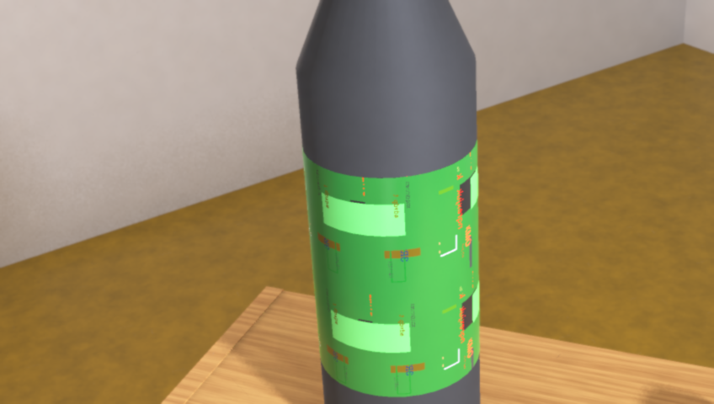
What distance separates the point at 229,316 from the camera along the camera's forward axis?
10.871 ft

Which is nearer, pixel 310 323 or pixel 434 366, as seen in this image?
pixel 434 366

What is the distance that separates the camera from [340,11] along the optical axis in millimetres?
486

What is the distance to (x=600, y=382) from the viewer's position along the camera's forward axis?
24.30 inches

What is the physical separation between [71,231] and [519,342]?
10.514 ft

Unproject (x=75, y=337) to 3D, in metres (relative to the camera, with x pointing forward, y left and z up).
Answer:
(3.268, 0.752, -0.361)

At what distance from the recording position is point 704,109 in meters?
4.342

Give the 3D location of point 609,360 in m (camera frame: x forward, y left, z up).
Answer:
(0.633, -0.131, -0.082)

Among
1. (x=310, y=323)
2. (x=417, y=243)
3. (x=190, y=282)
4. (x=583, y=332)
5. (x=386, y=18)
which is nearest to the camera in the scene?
(x=386, y=18)

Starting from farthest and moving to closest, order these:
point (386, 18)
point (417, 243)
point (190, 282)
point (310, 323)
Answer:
point (190, 282)
point (310, 323)
point (417, 243)
point (386, 18)

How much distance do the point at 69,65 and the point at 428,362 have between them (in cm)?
312.3

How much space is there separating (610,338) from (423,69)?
8.980 feet

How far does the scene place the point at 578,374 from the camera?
624mm

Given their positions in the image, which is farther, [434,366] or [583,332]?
[583,332]

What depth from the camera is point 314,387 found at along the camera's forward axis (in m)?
0.627

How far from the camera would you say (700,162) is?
3979mm

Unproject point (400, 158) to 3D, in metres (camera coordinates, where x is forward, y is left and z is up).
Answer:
(0.495, -0.018, 0.018)

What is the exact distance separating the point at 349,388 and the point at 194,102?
3.288 m

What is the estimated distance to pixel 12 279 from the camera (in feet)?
11.683

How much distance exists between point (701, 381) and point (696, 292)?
278.1 centimetres

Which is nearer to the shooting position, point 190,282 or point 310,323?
point 310,323

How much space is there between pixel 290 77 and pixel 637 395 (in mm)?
3396

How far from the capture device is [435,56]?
487 millimetres
